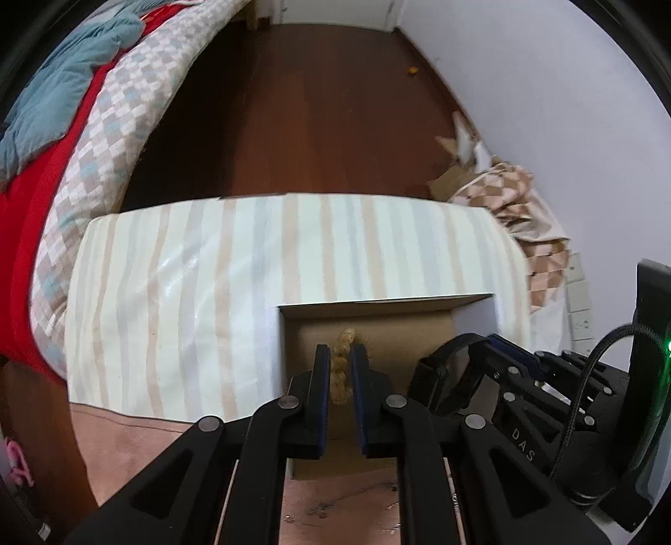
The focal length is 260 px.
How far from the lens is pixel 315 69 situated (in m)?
0.954

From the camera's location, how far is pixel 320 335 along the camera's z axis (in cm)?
22.2

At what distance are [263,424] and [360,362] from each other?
0.054m

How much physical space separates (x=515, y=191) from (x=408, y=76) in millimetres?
1082

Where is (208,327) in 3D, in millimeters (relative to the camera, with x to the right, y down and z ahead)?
(-118, 39, 212)

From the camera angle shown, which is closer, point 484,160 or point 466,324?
point 466,324

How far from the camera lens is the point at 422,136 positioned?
919mm

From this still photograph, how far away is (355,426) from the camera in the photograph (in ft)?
0.689

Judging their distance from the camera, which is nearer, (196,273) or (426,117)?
(196,273)

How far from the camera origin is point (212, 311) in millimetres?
216

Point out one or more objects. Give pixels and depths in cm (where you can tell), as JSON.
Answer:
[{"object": "open cardboard box", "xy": [474, 300], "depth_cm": 21.3}, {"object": "tan braided rope bracelet", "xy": [342, 365]}, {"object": "watch", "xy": [445, 377], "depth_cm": 16.8}, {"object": "striped tabletop", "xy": [210, 268], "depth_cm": 22.4}]

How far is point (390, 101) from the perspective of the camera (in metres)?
0.953

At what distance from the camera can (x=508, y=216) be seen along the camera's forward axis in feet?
1.771

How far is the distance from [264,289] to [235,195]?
0.622m

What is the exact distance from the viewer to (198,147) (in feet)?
2.436

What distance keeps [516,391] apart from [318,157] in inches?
34.23

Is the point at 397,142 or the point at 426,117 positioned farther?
the point at 426,117

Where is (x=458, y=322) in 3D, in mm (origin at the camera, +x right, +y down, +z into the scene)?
(124, 39, 242)
